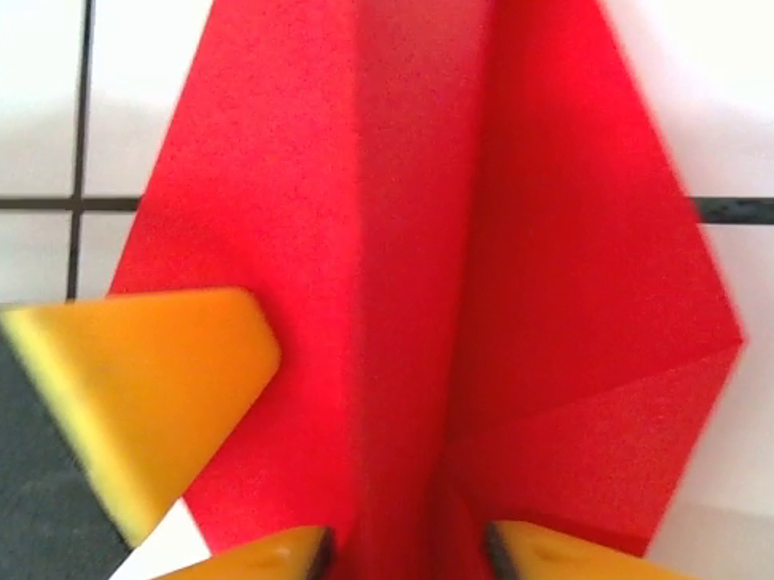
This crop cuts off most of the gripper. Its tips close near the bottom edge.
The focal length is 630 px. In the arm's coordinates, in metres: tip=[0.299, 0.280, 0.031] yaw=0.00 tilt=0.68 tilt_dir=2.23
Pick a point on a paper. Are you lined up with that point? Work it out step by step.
Paper: at (413, 222)
Spot straight below the gripper: (425, 545)
Gap right in the image ~ 0.002 m
Gap up in the image ~ 0.050 m
Image right, in the arm's axes = (cos(yaw), sin(yaw)) = (cos(0.00), sin(0.00)) = (1.000, 0.000)
Image up, in the arm's axes = (-sin(yaw), cos(yaw)) = (0.000, 1.000)
Move = gap right * image right + gap up * image up = 0.002 * (1.000, 0.000) + 0.050 * (0.000, 1.000) = (0.002, 0.050) m
Target = tip + move = (0.299, 0.280) + (0.002, 0.050) = (0.301, 0.330) m
Length of the move = sqrt(0.002**2 + 0.050**2) = 0.050 m
Lined up (within 0.02 m)? 0.050 >= 0.02, so no
